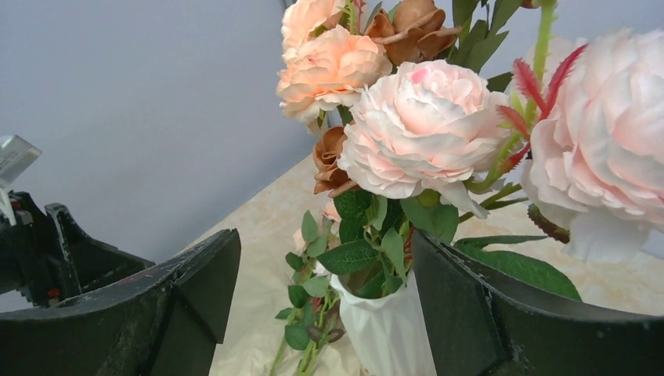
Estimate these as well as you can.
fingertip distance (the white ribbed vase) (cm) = 15.3
